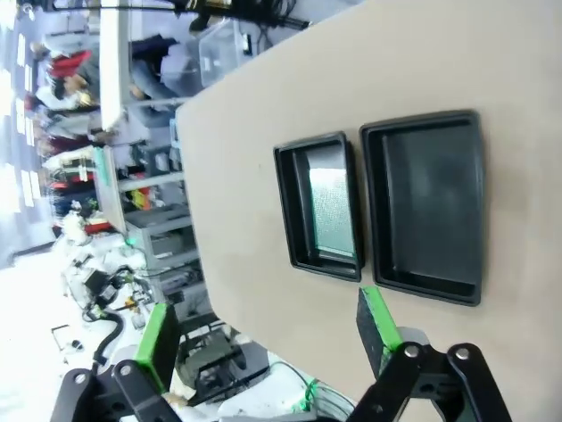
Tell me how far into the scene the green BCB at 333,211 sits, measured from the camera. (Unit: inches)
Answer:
17.8
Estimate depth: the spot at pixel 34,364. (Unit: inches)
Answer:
107.5
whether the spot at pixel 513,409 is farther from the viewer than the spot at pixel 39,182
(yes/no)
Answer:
no
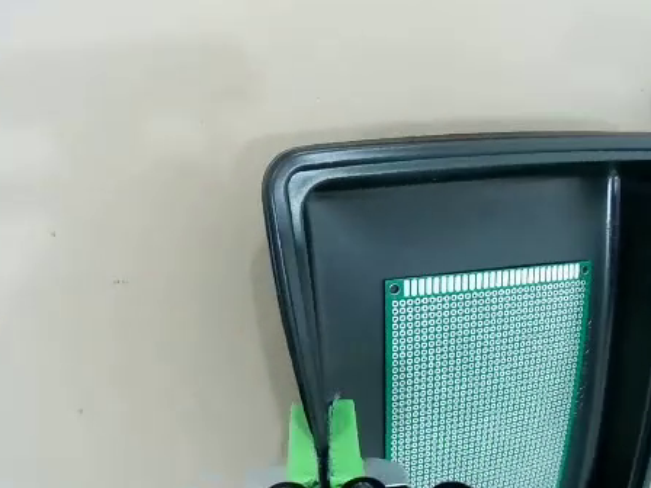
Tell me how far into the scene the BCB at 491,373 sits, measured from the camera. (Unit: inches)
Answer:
6.2
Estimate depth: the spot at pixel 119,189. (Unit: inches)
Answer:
5.2
